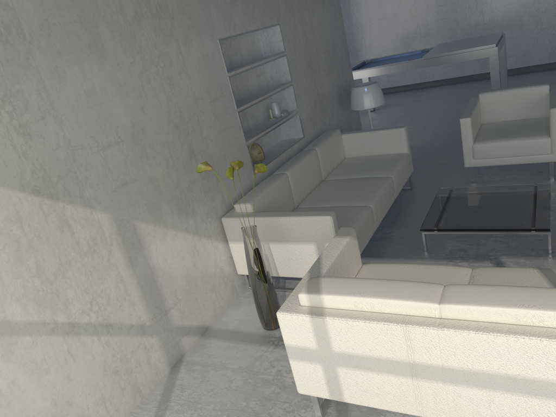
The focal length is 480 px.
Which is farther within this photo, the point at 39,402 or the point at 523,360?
the point at 39,402

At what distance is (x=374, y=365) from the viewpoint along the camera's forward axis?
6.17 feet

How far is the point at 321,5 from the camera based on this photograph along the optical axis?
4.74 meters

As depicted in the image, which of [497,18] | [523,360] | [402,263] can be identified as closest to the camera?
[523,360]

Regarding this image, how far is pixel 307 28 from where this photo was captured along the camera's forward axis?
4.47 m

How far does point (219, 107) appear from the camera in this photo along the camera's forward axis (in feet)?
10.7

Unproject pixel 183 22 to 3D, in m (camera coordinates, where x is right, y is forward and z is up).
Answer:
(-0.58, 2.97, 1.15)

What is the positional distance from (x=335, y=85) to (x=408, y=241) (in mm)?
2141

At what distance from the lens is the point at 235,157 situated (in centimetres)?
342

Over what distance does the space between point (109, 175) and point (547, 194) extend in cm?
284

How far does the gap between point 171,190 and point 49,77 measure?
0.92 m

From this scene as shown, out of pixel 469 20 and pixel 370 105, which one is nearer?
pixel 370 105

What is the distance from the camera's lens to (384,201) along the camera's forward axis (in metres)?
3.61

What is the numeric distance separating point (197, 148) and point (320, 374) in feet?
5.38

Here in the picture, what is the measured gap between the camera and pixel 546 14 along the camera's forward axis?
24.2 feet

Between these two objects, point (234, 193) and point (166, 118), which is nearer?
point (166, 118)

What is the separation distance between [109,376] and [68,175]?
1.02 m

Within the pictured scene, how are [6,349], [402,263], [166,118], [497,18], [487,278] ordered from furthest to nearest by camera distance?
[497,18], [402,263], [166,118], [487,278], [6,349]

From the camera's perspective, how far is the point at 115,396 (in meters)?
2.45

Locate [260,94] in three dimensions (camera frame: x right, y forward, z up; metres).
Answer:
(-0.14, 3.89, 0.92)

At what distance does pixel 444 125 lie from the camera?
6.16 metres

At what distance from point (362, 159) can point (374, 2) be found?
17.1 feet

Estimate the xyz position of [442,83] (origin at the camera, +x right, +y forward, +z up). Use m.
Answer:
(2.89, 8.46, 2.20)
